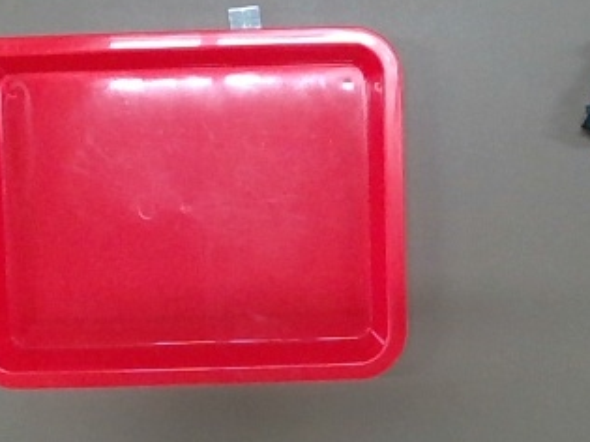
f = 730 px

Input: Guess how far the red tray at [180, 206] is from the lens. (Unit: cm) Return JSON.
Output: {"result_cm": 56.7}
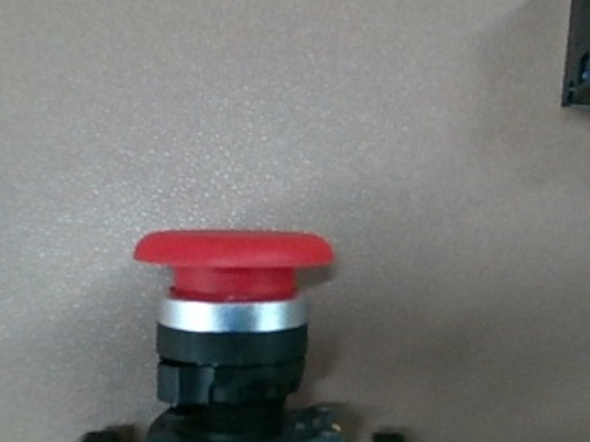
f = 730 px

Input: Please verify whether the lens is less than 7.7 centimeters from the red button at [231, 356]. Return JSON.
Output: {"result": false}
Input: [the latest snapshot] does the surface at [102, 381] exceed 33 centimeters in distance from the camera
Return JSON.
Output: {"result": false}
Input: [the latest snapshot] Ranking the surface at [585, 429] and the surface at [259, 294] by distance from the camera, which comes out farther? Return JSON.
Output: {"result": "surface at [585, 429]"}
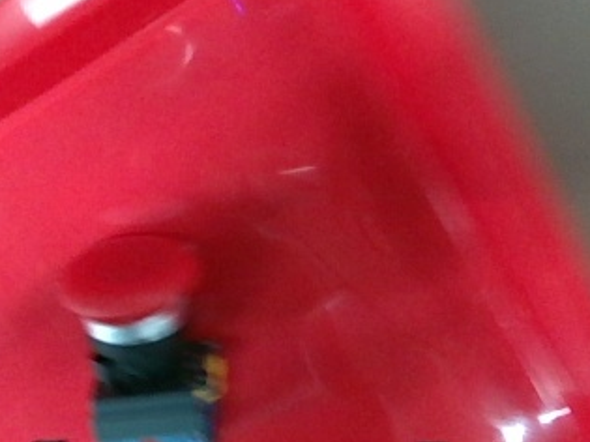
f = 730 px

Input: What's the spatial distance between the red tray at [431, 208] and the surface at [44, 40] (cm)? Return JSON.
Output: {"result_cm": 12.3}
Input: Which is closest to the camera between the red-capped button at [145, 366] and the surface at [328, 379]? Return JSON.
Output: {"result": "red-capped button at [145, 366]"}
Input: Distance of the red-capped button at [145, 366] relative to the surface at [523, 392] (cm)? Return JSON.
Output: {"result_cm": 13.2}
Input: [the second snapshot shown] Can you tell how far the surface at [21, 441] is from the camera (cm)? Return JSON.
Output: {"result_cm": 16.2}
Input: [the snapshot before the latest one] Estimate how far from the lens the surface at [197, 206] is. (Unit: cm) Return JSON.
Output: {"result_cm": 16.5}
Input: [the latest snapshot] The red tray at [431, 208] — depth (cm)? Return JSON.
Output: {"result_cm": 22.7}
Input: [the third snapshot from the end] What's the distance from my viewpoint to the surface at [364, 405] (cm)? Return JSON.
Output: {"result_cm": 59.0}
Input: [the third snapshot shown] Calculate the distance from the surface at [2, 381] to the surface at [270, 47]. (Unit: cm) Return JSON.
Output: {"result_cm": 14.1}
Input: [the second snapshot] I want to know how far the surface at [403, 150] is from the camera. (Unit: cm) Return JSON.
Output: {"result_cm": 16.6}
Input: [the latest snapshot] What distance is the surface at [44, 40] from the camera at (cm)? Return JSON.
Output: {"result_cm": 17.4}
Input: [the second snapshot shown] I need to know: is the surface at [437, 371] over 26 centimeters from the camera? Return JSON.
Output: {"result": false}
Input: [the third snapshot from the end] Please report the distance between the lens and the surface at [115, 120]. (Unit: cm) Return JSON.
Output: {"result_cm": 55.9}
